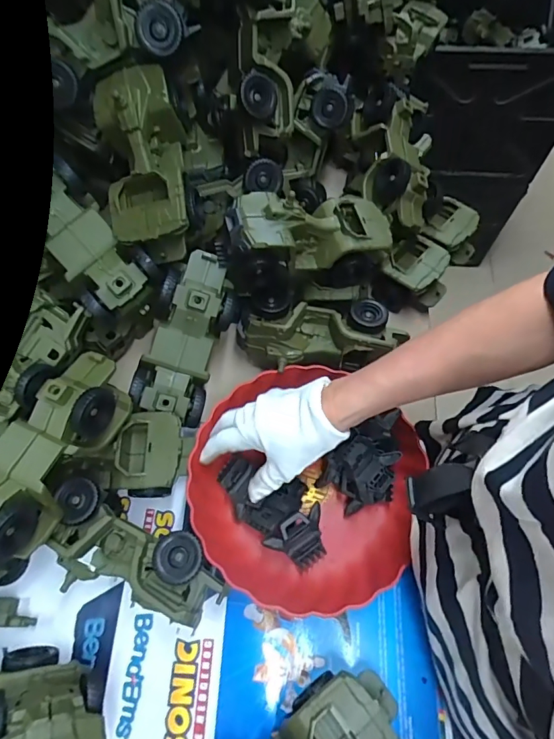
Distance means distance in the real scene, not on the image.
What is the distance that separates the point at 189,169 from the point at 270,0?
0.19 metres

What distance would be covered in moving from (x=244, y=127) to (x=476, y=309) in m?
0.32

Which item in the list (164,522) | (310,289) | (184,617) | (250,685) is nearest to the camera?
(184,617)

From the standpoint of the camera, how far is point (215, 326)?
1.660ft

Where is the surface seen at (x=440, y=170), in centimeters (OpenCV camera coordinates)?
(41.2, -50.0, 115.2)

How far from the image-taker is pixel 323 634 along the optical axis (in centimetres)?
45.5

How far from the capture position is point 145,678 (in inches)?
17.19

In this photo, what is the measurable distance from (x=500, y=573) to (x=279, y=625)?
266mm

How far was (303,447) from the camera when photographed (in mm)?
415

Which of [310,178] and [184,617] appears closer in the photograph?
[184,617]

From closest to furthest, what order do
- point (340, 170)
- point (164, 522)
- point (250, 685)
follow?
point (250, 685), point (164, 522), point (340, 170)

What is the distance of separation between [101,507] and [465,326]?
1.231ft

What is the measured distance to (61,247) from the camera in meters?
0.45

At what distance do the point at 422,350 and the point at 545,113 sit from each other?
95.0 cm

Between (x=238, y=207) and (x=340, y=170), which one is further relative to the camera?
(x=340, y=170)

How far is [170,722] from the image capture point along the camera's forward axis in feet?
1.38

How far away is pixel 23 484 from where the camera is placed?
38.5 cm

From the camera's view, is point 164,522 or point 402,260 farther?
point 402,260

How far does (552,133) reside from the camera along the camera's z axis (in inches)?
41.53

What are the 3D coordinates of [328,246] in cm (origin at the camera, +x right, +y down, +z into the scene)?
(5.6, -13.2, 49.2)

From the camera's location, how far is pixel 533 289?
1.164ft

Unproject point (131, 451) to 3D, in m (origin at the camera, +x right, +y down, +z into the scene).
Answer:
(-0.153, 0.087, 0.482)

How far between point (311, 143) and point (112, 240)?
0.29 metres
